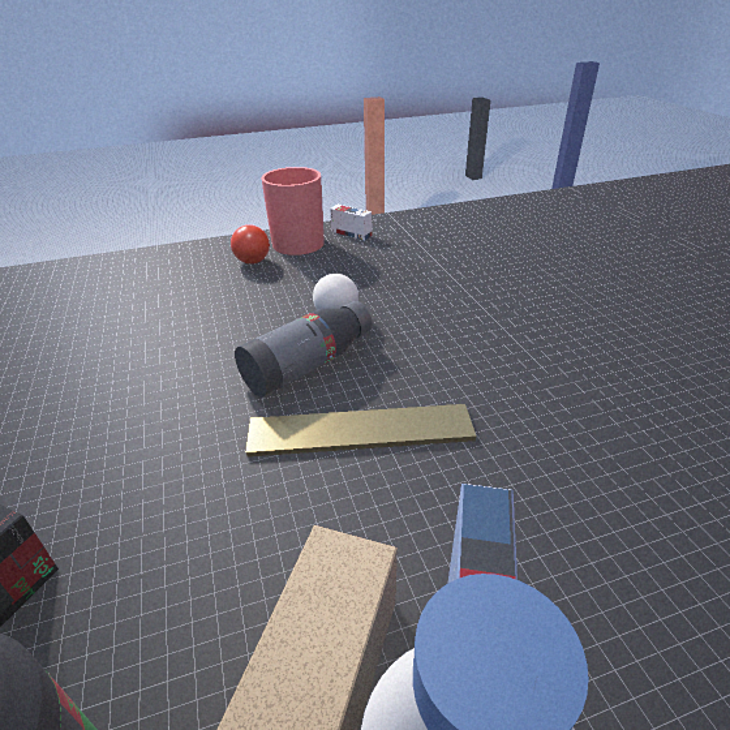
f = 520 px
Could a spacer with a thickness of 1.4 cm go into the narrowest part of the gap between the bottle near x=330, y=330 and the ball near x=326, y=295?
no
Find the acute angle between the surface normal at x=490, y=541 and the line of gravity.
0 degrees
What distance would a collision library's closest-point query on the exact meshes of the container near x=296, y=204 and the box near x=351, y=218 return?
1.9 cm
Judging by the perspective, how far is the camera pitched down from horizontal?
37 degrees
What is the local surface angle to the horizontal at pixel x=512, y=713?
0 degrees
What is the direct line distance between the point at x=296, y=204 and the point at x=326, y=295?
16.1 cm
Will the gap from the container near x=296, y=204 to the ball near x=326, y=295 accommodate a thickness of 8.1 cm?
yes
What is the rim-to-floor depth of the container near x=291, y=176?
7.8 cm
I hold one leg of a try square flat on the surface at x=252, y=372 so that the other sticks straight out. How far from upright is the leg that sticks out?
90 degrees
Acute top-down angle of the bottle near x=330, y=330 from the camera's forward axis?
48 degrees
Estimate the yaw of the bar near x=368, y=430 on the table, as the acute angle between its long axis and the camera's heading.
86 degrees
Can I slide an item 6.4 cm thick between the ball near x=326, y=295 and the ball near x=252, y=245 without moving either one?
yes
